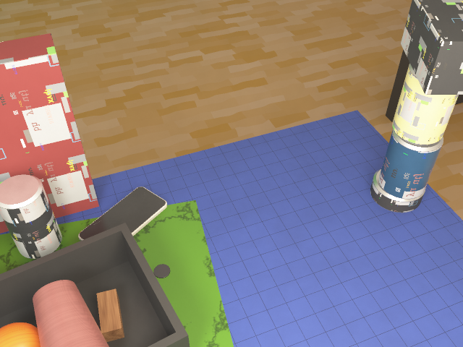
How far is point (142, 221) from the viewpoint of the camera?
0.795 meters

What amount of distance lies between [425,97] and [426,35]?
0.085 meters

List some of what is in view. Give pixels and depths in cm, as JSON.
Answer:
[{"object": "block", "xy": [110, 315], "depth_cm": 65.4}, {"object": "can", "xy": [29, 216], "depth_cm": 68.7}]

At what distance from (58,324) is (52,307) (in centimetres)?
2.6

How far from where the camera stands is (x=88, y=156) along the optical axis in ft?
6.902

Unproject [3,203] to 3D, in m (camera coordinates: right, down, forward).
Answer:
(-0.309, 0.041, 0.670)

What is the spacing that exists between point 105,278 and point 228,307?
0.187 m

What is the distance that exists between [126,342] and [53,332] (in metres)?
0.111

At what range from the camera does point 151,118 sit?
7.507 feet

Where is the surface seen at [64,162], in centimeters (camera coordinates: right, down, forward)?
(-25.0, -1.7, 74.3)

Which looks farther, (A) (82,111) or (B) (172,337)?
(A) (82,111)

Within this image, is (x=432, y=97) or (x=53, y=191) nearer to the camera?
(x=432, y=97)

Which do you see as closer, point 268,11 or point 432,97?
point 432,97

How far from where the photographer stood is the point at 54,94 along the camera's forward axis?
66.3 cm

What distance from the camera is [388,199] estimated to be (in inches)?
31.66

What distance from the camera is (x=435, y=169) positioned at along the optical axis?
2.044m

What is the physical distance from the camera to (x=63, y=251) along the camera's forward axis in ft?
2.198

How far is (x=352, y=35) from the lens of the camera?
284.4 centimetres
